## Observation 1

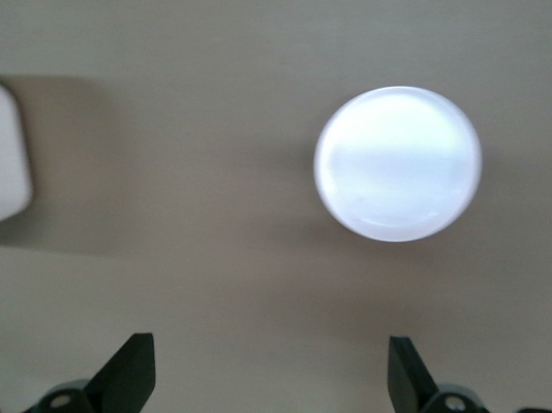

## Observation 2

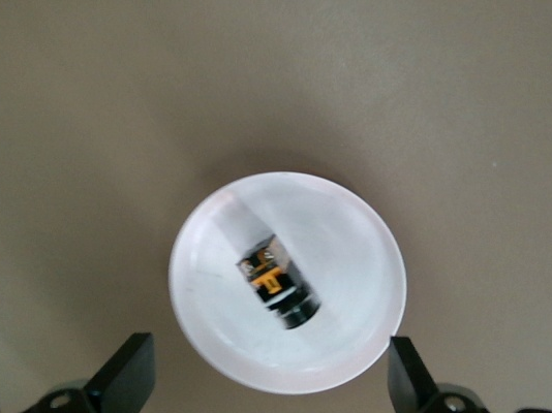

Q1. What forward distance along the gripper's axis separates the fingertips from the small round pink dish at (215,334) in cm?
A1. 15.6 centimetres.

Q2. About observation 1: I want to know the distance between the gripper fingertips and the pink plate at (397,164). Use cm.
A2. 35.3 centimetres.

